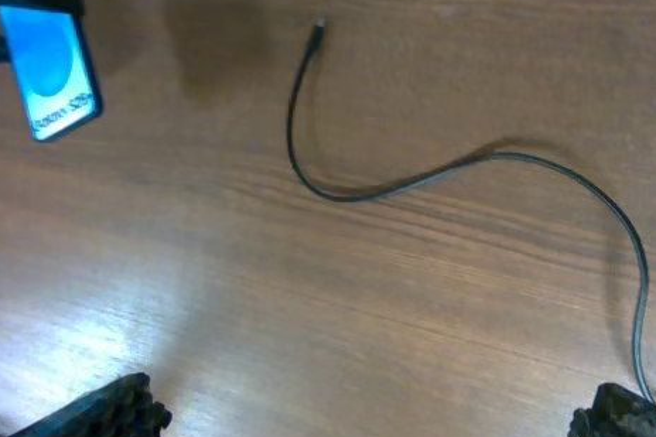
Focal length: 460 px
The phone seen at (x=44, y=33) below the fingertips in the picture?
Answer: no
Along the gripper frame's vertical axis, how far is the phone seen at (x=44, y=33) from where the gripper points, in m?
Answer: 0.067m up
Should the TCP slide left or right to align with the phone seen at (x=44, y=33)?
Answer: left
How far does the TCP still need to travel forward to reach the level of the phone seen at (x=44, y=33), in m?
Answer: 0.284m
